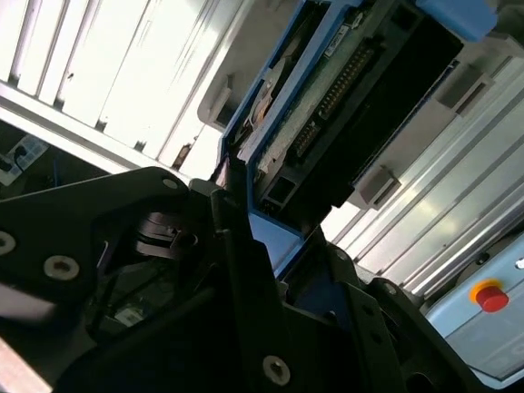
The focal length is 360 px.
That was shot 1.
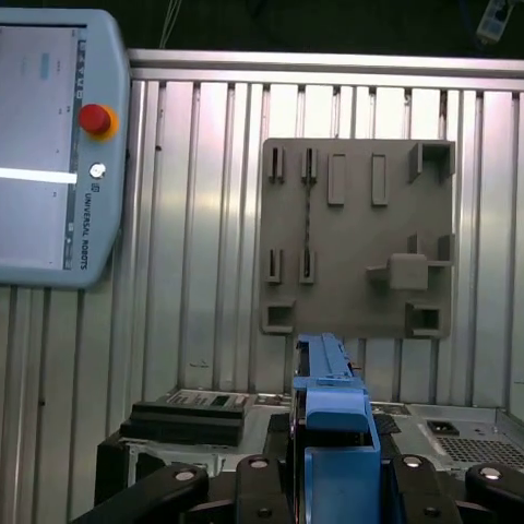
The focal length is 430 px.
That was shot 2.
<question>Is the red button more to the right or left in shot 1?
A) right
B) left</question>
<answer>A) right</answer>
